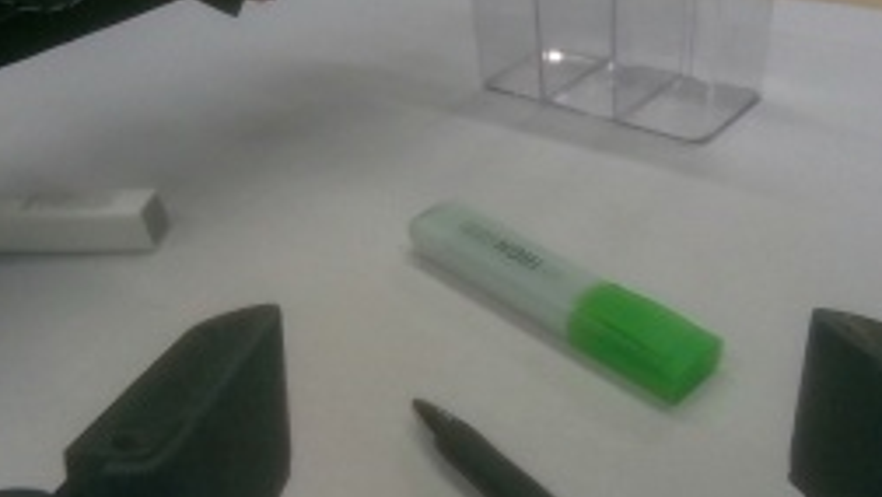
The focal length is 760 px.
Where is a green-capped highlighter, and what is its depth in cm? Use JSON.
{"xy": [614, 327], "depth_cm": 22.2}
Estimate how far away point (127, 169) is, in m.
0.367
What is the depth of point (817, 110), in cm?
33.4
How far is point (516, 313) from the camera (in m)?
0.253
